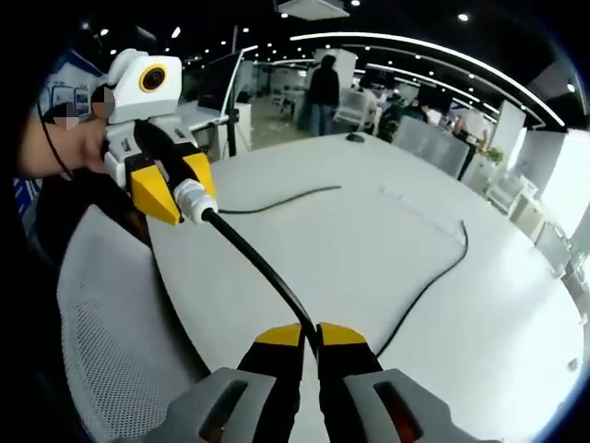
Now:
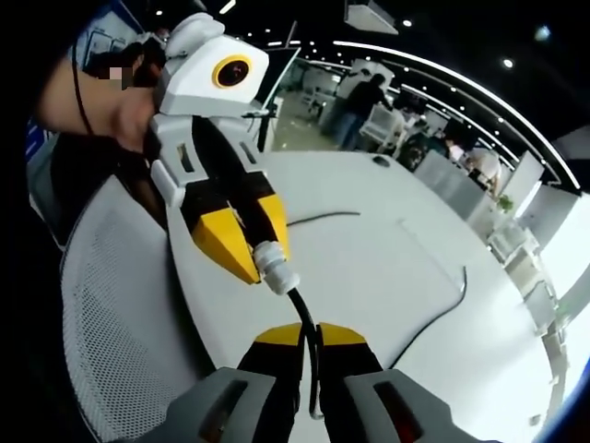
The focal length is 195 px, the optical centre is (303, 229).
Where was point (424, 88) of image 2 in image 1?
[389, 62]
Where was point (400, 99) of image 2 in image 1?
[367, 78]
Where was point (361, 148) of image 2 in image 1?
[337, 132]
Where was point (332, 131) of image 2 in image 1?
[307, 124]
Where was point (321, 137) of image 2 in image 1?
[297, 133]
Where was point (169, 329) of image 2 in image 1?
[161, 334]
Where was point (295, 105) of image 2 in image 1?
[266, 108]
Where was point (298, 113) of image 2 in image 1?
[270, 114]
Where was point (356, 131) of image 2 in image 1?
[330, 118]
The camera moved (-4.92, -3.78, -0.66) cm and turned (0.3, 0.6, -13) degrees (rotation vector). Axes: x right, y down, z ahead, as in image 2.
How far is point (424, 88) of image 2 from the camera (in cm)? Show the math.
Same point in image 1: (389, 62)
Lens distortion: too large to triangulate
Estimated depth ≈ 338.9 cm
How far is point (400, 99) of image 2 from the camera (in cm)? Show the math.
Same point in image 1: (367, 78)
Lens distortion: too large to triangulate
Estimated depth ≈ 256.1 cm
